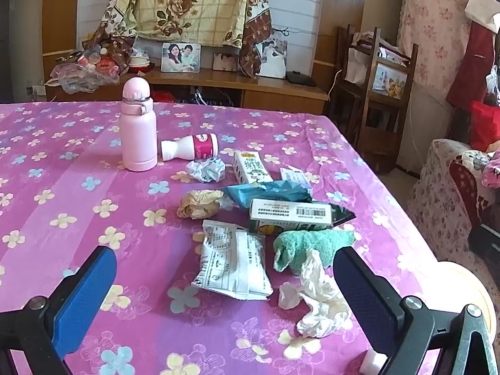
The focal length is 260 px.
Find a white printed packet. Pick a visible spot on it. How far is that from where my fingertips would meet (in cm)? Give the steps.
Where the fingertips would meet: at (222, 241), depth: about 13.1 cm
White printed packet: at (232, 264), depth: about 25.5 cm
Ahead = object depth - fingertip depth = 25.5 - 13.1 = 12.4 cm
Right of the fingertips: about 1.0 cm
Down from the fingertips: about 5.8 cm
Straight-line distance = sqrt(ahead^2 + right^2 + down^2) = sqrt(12.4^2 + 1.0^2 + 5.8^2) = 13.7 cm
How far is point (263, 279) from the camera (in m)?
0.242
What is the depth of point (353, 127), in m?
1.422
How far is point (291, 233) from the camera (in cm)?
28.3
